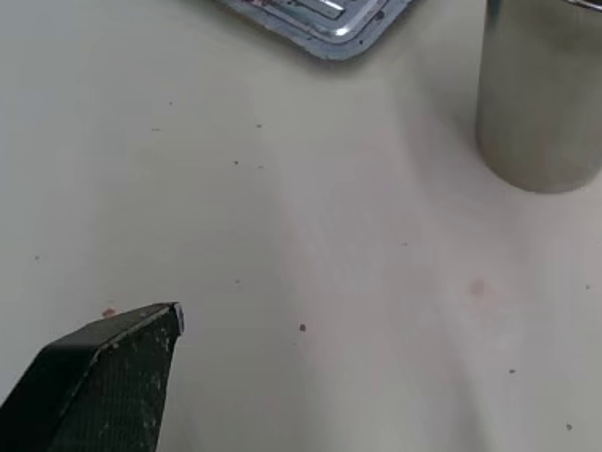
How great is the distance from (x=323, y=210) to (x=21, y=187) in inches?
4.24

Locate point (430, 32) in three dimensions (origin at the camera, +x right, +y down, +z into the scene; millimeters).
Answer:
(52, -77, 251)

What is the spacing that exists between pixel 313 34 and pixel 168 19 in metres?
0.061

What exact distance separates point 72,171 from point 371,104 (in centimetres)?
11.1

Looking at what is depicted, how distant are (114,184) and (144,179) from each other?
0.035 ft

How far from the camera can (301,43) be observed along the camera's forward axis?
0.243 metres

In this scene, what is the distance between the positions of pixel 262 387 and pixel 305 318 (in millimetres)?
25

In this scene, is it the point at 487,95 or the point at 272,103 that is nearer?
the point at 487,95

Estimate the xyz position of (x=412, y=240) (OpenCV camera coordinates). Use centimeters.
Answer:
(3.8, 0.5, 20.9)

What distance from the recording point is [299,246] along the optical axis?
0.697ft

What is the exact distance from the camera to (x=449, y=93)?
0.236m

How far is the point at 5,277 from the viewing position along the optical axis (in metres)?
0.218

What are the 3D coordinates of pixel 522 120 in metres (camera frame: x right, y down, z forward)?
(0.066, -0.031, 0.183)

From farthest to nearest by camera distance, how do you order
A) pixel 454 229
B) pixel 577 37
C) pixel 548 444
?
pixel 454 229 > pixel 548 444 > pixel 577 37

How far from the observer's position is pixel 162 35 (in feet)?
0.868

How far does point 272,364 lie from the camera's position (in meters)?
0.194

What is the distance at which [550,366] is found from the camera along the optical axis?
18.2cm

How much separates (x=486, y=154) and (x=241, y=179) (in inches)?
3.40

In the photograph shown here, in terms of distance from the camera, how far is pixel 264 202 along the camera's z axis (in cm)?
22.2

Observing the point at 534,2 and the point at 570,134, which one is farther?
the point at 570,134

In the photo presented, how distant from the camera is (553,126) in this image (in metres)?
0.178

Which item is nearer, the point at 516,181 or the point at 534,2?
the point at 534,2

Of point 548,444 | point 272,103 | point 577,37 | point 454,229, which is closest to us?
point 577,37
